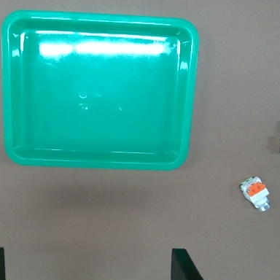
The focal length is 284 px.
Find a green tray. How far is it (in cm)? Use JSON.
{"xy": [17, 87], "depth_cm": 49.9}
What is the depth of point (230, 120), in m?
0.536
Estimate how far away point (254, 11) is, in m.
0.494
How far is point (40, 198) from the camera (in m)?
0.555
